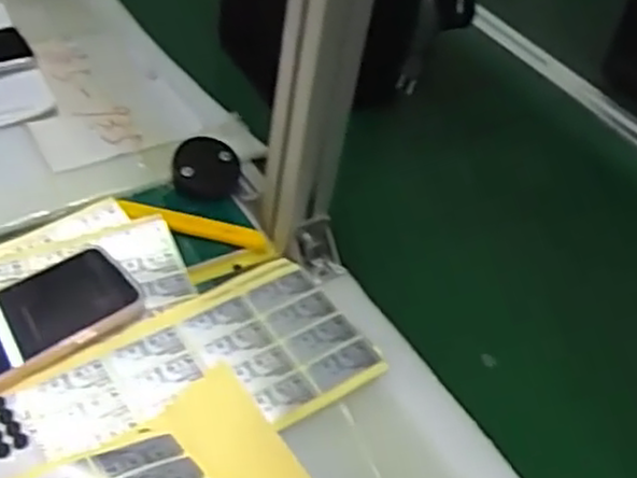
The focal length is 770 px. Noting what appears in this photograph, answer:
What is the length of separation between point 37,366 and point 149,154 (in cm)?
23.7

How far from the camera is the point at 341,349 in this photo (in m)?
0.56

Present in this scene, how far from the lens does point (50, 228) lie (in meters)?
0.61

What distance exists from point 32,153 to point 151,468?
34.6 centimetres

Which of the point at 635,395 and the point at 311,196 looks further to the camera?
the point at 635,395

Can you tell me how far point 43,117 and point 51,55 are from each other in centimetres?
9.9

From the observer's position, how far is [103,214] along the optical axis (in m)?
0.63

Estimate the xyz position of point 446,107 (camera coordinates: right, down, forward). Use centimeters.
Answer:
(13.5, -14.0, 82.7)

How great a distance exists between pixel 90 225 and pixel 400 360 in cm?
27.1

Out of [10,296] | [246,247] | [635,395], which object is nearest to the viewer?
[10,296]

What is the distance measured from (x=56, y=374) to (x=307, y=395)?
0.560 feet

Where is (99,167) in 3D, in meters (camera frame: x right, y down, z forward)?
(-0.191, -0.063, 0.669)

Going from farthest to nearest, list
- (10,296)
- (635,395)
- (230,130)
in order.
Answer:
(635,395)
(230,130)
(10,296)

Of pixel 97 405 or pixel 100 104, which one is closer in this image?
pixel 97 405

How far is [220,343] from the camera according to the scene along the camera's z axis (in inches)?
21.65

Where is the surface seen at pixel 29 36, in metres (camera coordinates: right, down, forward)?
(-0.300, -0.210, 0.791)

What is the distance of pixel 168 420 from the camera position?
494 mm

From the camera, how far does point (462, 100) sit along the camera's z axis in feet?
2.72

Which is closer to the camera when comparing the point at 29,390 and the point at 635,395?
the point at 29,390

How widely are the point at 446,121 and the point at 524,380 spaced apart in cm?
30.0

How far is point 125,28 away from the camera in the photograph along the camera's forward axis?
84.0 centimetres

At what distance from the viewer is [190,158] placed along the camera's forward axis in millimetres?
676

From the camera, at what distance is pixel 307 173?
594mm
